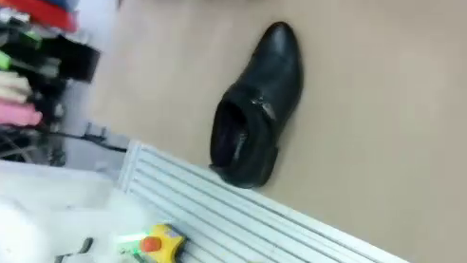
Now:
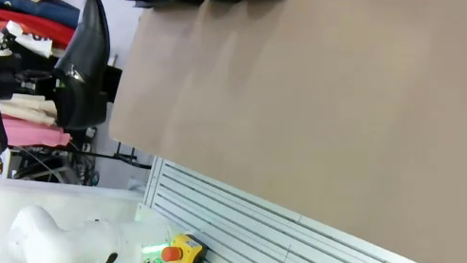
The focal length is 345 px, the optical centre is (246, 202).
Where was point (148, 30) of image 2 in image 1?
[135, 7]
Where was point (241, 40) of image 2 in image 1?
[239, 23]
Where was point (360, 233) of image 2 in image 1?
[361, 233]
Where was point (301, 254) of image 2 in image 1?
[289, 250]
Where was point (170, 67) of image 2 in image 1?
[157, 48]
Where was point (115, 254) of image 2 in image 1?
[88, 241]
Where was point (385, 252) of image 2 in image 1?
[378, 251]
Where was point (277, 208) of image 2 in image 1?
[265, 201]
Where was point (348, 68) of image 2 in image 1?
[356, 63]
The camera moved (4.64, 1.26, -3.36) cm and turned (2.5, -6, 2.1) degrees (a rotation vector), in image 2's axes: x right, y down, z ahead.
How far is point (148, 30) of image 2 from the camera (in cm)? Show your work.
Same point in image 1: (135, 7)
Lens distortion: too large to triangulate
Depth: about 84.1 cm
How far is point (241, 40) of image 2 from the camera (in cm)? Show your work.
Same point in image 1: (239, 23)
Lens distortion: too large to triangulate
Depth: about 62.9 cm
